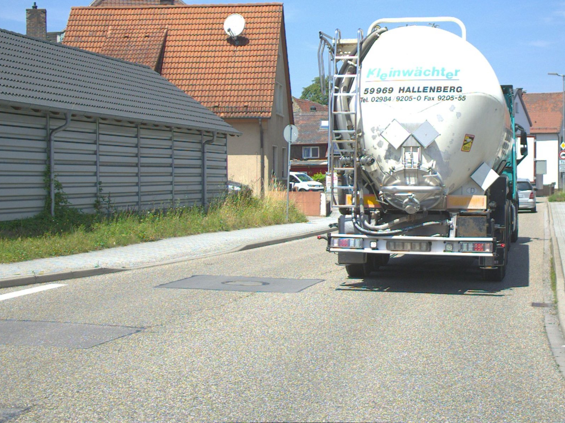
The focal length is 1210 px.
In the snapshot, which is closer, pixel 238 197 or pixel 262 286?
pixel 262 286

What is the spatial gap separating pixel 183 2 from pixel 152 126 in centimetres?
2299

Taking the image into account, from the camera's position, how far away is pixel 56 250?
74.9 ft

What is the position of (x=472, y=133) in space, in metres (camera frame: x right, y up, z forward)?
(2.58, 1.05, 16.39)

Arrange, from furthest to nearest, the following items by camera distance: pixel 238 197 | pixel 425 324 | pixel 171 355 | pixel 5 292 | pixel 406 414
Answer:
pixel 238 197, pixel 5 292, pixel 425 324, pixel 171 355, pixel 406 414

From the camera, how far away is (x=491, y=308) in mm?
15540

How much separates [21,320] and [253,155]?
36.0 meters

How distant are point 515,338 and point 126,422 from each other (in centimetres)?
593

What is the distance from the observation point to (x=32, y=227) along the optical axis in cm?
2443

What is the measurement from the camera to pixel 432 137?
1619cm

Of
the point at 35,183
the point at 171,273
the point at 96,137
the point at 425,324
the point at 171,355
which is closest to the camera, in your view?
the point at 171,355

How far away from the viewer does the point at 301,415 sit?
821 centimetres

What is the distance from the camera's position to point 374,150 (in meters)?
16.7

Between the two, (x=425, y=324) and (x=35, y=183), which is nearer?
(x=425, y=324)

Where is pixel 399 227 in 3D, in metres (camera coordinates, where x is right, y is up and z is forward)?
(1.61, -0.22, 16.61)

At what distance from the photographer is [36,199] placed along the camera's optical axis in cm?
2513

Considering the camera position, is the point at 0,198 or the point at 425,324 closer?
the point at 425,324

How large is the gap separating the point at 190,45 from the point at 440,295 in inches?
1429

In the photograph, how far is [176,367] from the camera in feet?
33.2

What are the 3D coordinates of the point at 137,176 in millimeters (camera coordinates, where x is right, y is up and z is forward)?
(-3665, 872, 30683)

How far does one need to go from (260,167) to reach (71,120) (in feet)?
74.3

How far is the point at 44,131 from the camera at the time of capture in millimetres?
25491

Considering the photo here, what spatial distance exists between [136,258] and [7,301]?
8055 mm
